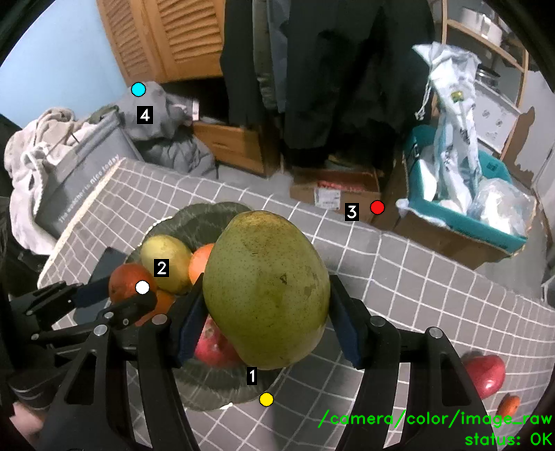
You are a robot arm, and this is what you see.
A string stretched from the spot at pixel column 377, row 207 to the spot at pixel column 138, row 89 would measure 91.2 cm.
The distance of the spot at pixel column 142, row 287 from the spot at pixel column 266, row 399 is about 16.7 cm.
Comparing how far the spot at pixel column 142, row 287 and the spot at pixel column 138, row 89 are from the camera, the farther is the spot at pixel column 138, row 89.
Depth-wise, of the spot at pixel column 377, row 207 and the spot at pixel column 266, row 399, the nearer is the spot at pixel column 266, row 399.
